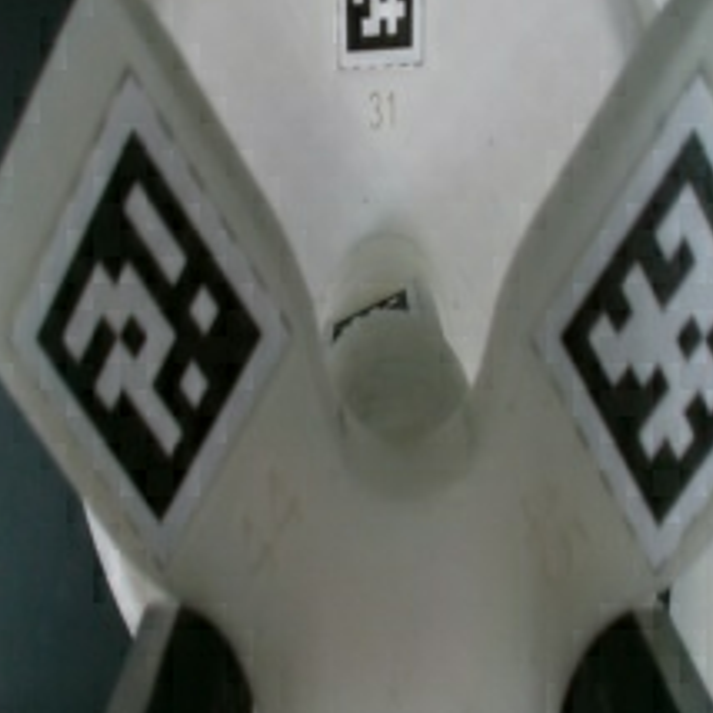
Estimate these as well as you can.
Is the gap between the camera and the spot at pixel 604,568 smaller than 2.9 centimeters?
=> no
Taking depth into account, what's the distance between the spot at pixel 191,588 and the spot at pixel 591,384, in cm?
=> 4.6
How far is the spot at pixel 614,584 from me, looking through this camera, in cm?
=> 6.0
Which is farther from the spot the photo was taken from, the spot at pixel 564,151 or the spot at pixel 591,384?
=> spot at pixel 564,151
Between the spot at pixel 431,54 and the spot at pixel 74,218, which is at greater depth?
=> spot at pixel 431,54
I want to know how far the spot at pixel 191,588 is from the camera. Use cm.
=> 6.2
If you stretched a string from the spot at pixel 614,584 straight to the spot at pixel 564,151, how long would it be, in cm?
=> 12.1
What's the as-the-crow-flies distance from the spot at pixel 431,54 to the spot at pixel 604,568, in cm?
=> 11.9
